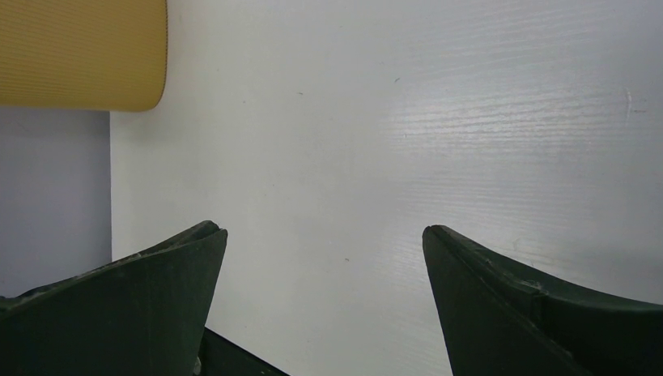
- Using depth, how far is point <190, 187> from point <568, 77>?
- 0.446 metres
- Looking at this photo, what's the depth of point <427, 75>?
- 0.269 metres
- Identify the one closer to the camera: point <14, 287> or point <568, 77>.
- point <568, 77>
